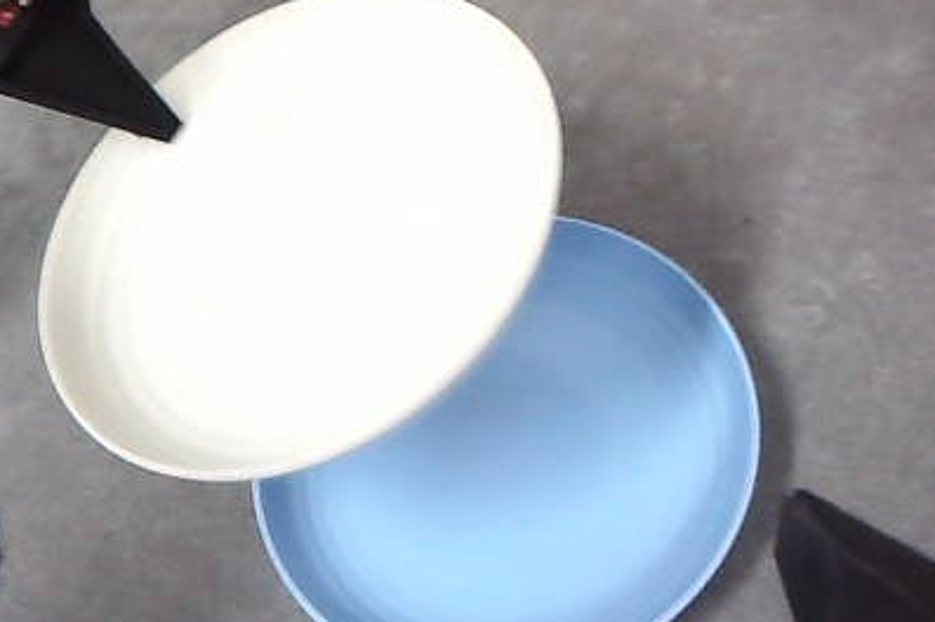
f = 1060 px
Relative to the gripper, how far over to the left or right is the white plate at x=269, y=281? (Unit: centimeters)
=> 4.3 cm to the left
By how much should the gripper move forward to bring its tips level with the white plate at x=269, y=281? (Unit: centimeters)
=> 25.3 cm
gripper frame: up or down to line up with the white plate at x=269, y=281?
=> down
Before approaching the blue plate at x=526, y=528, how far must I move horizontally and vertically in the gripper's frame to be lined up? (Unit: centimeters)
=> 5.4 cm to the right and 16.9 cm down
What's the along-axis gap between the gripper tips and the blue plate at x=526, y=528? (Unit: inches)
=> 9.5 in
